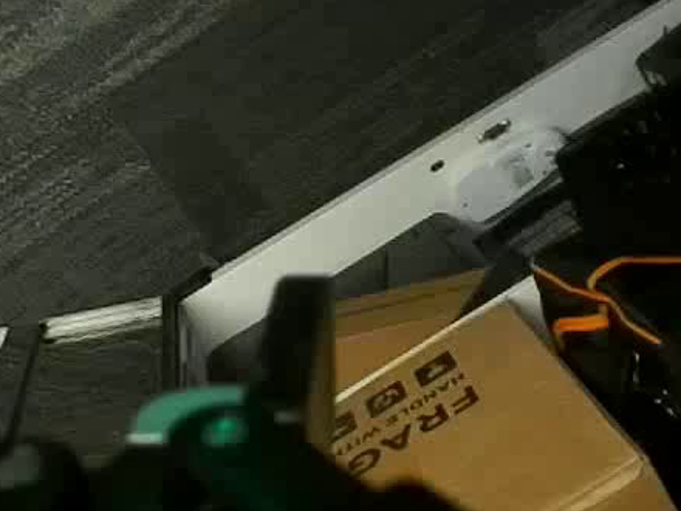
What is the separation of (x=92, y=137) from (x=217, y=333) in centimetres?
29.1

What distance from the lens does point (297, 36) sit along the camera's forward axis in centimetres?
143.2

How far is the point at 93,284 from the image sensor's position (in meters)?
1.491

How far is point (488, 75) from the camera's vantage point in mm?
1465

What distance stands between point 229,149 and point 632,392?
746mm

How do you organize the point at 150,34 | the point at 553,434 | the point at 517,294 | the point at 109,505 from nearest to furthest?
1. the point at 109,505
2. the point at 553,434
3. the point at 517,294
4. the point at 150,34

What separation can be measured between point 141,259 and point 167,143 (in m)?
0.156

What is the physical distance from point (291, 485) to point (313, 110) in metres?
1.367

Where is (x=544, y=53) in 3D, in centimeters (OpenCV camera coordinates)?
(26.7, -26.4, 146.5)

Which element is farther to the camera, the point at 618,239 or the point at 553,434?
the point at 618,239

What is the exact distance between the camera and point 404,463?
2.787ft

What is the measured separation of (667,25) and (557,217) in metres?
0.278

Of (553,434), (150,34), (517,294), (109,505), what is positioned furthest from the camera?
(150,34)

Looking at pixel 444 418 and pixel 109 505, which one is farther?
pixel 444 418

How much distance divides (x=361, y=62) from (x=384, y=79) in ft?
0.121

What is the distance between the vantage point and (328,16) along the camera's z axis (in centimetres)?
143.0

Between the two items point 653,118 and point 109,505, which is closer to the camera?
point 109,505

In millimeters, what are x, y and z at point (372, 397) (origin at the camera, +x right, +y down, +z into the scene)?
(28, 120, 959)

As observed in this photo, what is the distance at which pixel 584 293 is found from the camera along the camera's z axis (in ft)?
3.013

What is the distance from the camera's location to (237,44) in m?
1.427

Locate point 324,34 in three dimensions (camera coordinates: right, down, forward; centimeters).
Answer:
(-1.8, -27.7, 143.5)

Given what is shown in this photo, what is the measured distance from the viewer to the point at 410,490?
98mm

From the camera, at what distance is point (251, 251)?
140.7 centimetres
